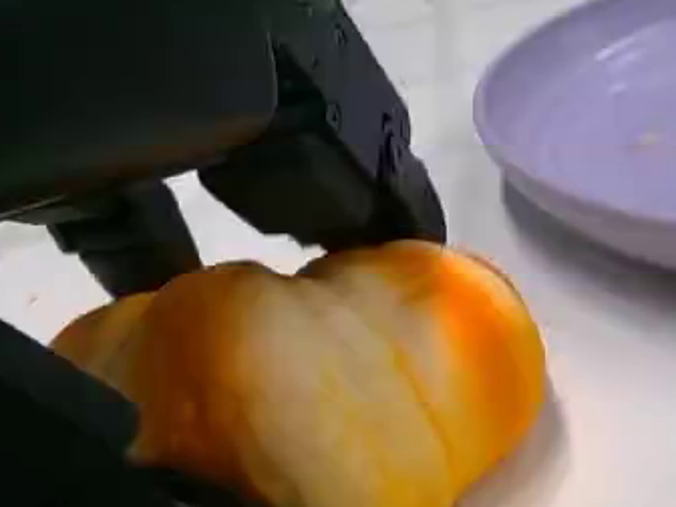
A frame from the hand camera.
- the surface at [465, 73] distance from viewpoint: 0.343 m.
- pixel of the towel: Not in frame.
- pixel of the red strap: Not in the image.
- estimated depth of the surface at [493, 79]: 0.251 m.
- can see the roll: Yes.
